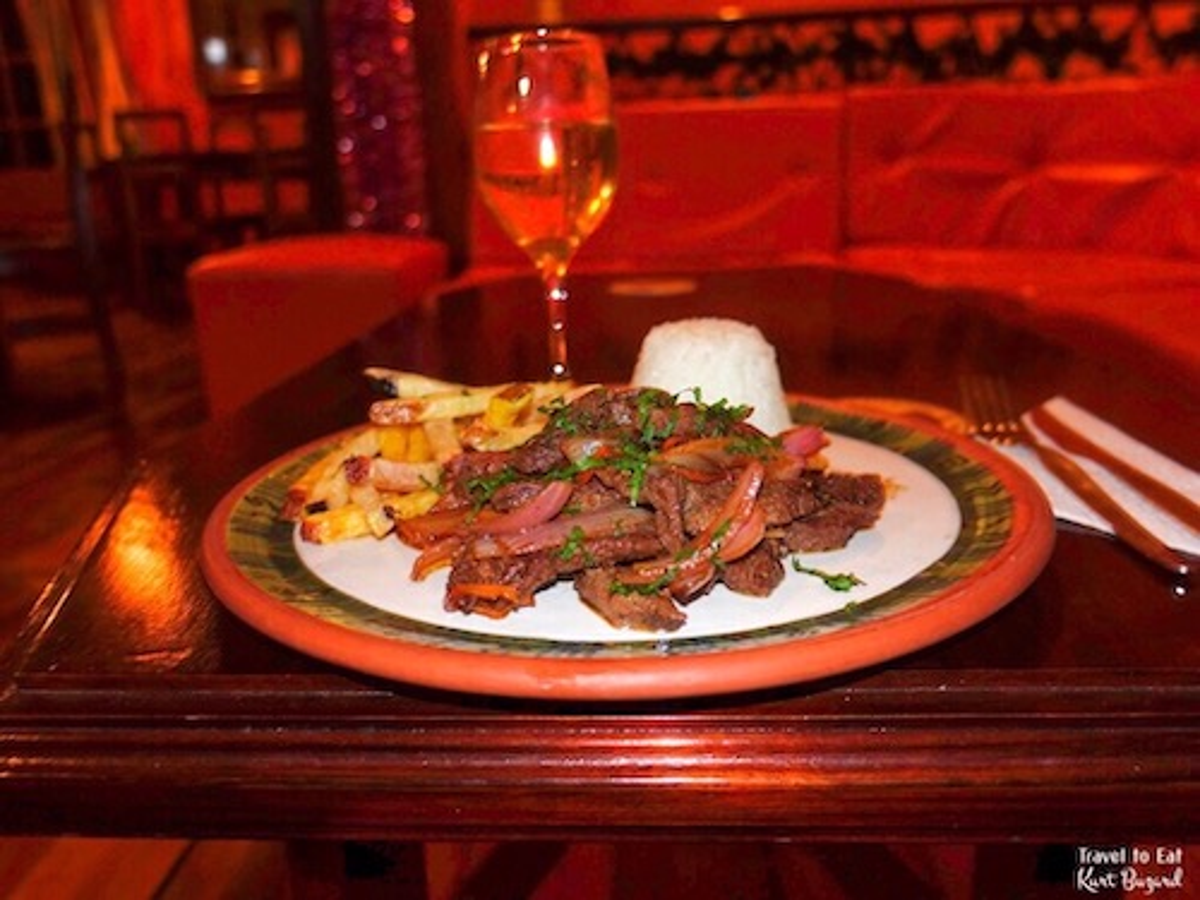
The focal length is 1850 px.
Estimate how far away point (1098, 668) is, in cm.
56.1
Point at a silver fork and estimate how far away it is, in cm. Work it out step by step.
Location: (1011, 430)
Endpoints: (961, 382), (1189, 574)
Span in the image = √((1189 − 961)² + (574 − 382)²) = 298 px
Physical span ≈ 12.8 cm
Distance from the camera = focal length × physical span ÷ span in the image = 1850 × 12.8 ÷ 298 = 79.5 cm
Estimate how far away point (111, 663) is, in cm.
58.1
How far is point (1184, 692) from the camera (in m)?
0.552
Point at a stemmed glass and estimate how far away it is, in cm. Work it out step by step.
Location: (546, 152)
Endpoints: (538, 30), (560, 378)
Span in the image = √((560 − 538)² + (378 − 30)²) = 349 px
Physical span ≈ 15.8 cm
Distance from the camera = focal length × physical span ÷ span in the image = 1850 × 15.8 ÷ 349 = 83.8 cm
